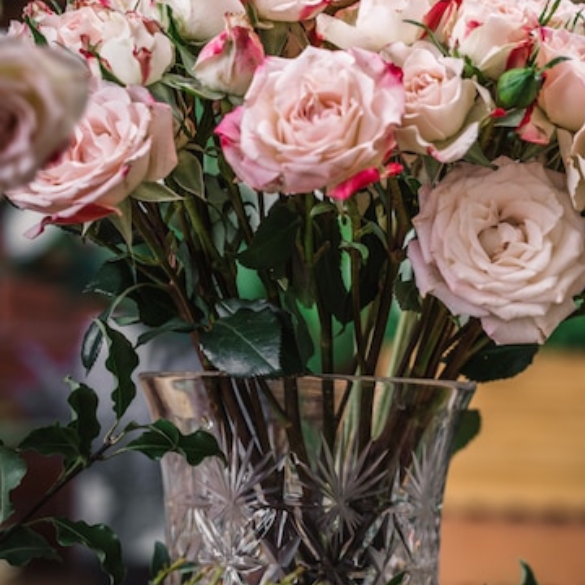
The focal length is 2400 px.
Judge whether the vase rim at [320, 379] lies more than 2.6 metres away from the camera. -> no
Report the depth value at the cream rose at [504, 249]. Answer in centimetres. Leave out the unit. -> 100.6
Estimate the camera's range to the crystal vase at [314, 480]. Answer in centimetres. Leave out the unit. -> 106.1
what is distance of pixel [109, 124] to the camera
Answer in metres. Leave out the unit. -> 0.983
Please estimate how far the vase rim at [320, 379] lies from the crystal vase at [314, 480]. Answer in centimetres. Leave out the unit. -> 4.6
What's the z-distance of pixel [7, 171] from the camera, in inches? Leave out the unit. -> 32.1
